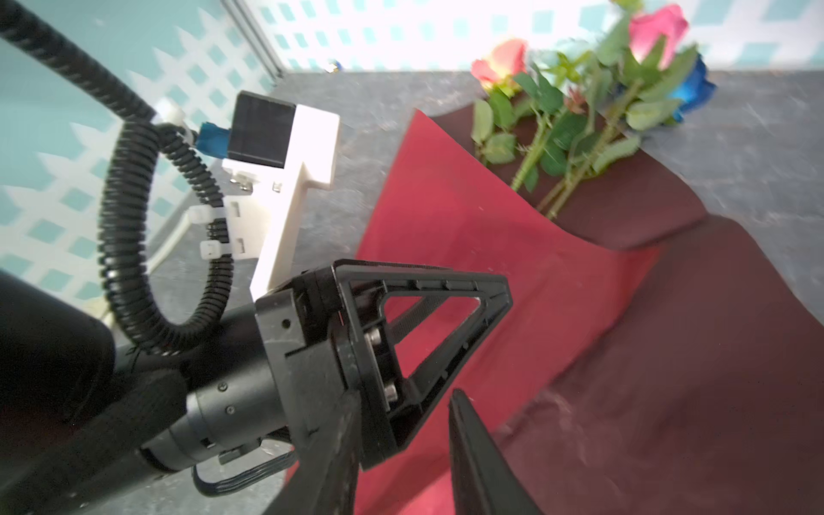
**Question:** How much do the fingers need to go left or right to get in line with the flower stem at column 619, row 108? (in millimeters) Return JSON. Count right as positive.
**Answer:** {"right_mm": 218}

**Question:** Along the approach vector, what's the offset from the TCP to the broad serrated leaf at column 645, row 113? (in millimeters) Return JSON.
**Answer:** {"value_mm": 247}

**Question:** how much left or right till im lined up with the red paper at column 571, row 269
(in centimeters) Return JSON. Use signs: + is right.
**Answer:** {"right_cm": 16.2}

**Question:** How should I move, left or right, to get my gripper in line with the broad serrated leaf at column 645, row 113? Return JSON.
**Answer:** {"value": "right"}

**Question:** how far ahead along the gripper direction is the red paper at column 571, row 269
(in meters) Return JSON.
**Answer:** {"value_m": 0.175}

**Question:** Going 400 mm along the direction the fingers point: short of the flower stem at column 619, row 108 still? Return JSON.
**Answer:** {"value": false}

